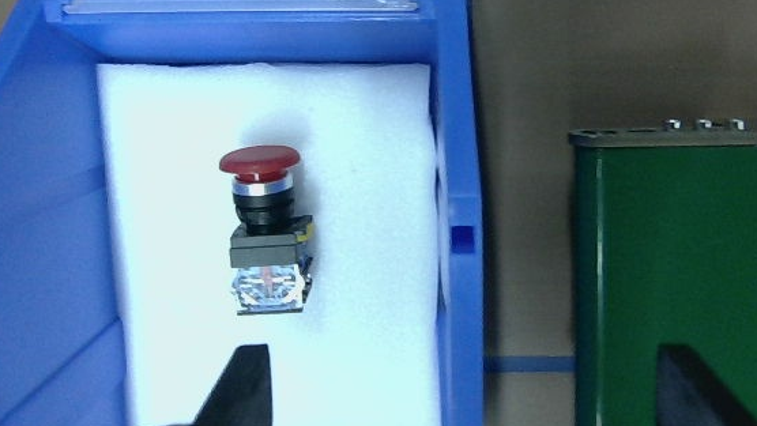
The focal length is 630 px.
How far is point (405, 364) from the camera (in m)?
0.34
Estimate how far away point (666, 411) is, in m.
0.14
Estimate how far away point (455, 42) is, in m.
0.26
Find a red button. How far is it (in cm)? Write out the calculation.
Location: (255, 162)
Opposite edges: (219, 167), (298, 161)
Apparent span = sqrt((298 - 219)**2 + (167 - 161)**2) = 79 px
True span ~ 3.6 cm
Distance from the camera = focal length * true span / apparent span = 630 * 3.6 / 79 = 28.7 cm
